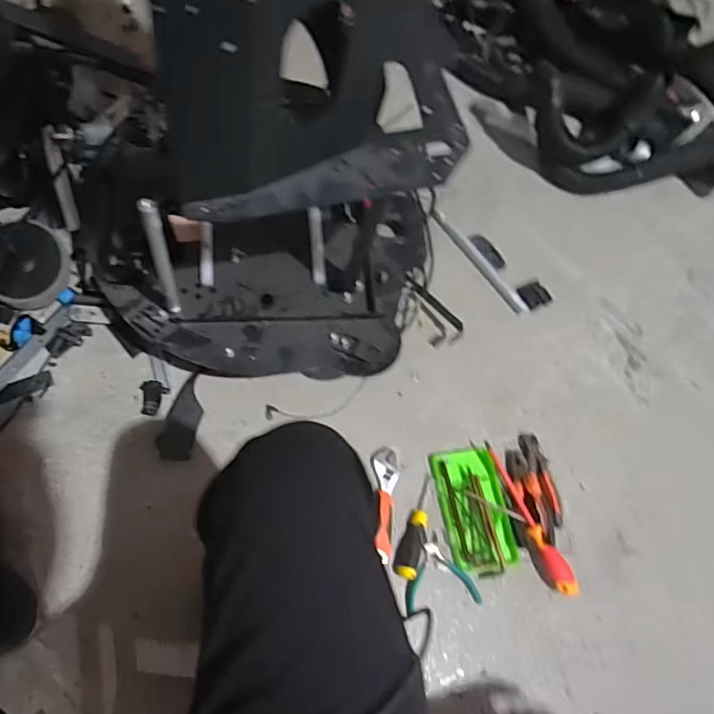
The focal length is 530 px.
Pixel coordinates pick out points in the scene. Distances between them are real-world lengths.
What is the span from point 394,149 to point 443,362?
405 mm

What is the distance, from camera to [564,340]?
104.8 cm

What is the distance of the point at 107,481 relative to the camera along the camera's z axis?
2.531 feet

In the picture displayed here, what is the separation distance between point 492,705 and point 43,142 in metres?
1.170

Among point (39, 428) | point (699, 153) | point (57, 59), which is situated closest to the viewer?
point (39, 428)

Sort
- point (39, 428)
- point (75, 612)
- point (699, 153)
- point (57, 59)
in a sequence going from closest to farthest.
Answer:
1. point (75, 612)
2. point (39, 428)
3. point (57, 59)
4. point (699, 153)

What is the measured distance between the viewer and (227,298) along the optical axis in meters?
0.826

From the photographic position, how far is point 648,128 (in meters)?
1.173

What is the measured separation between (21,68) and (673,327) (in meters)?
1.236

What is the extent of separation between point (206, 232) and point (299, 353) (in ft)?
0.819

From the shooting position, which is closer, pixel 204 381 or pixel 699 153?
pixel 204 381

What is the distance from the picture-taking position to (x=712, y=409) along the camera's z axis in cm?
106.0

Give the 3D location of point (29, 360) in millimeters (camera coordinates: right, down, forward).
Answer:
(-556, 7, 811)

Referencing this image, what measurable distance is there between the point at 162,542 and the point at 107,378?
29.1 centimetres

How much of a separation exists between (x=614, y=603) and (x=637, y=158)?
83.5cm

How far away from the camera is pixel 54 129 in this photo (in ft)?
2.933

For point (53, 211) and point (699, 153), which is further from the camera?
point (699, 153)

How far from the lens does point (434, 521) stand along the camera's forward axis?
86.2 centimetres

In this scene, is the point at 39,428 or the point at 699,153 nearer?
the point at 39,428

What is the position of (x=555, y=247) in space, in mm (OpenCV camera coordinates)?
(358, -195, 1117)

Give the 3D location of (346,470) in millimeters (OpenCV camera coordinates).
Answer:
(-12, 91, 409)

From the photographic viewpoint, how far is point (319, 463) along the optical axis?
0.391 meters

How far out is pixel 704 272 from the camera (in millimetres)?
1154
